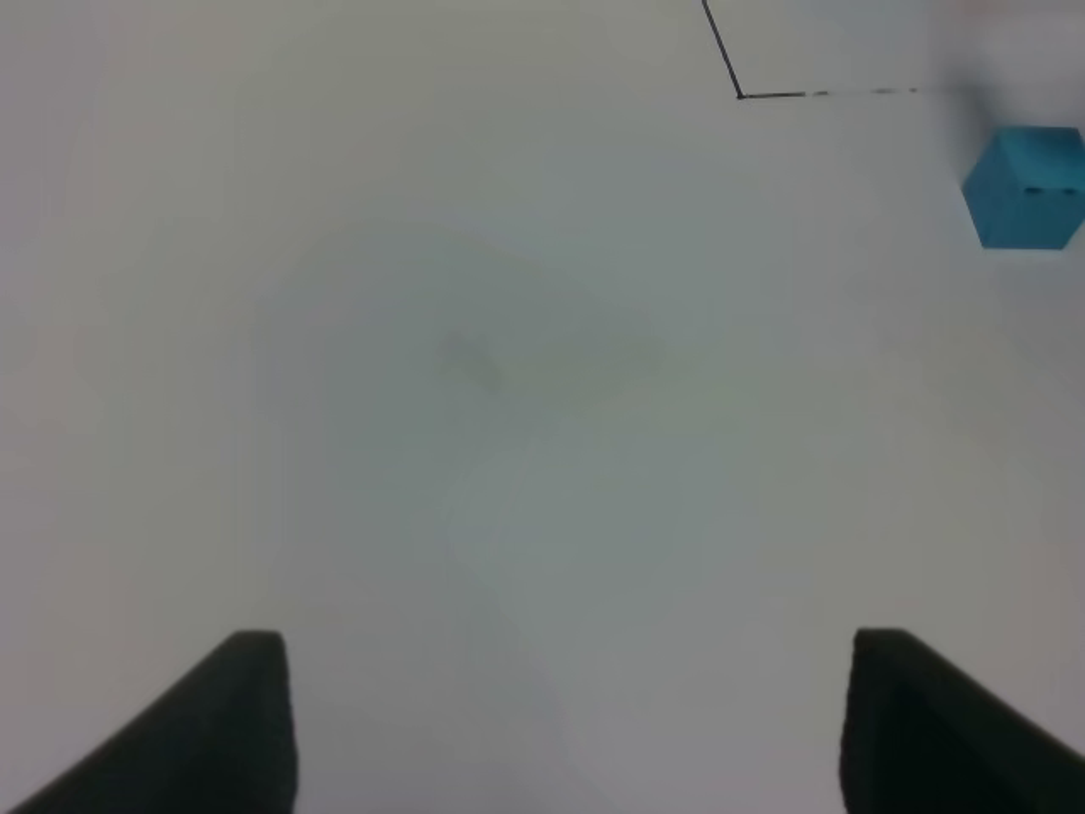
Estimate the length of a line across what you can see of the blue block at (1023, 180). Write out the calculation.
True size ≈ 5.3 cm
Edge pixels: (1023, 128), (1023, 248)
Size in pixels = 248 - 128 = 120 px
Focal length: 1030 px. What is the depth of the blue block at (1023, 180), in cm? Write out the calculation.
Depth = focal length · true size / size in pixels = 1030 · 5.3 / 120 = 45.5 cm
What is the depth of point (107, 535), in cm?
37.5
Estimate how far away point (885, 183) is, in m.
0.495
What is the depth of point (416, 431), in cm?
40.6
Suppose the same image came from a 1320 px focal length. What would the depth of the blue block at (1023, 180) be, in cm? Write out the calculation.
Depth = focal length · true size / size in pixels = 1320 · 5.3 / 120 = 58.3 cm
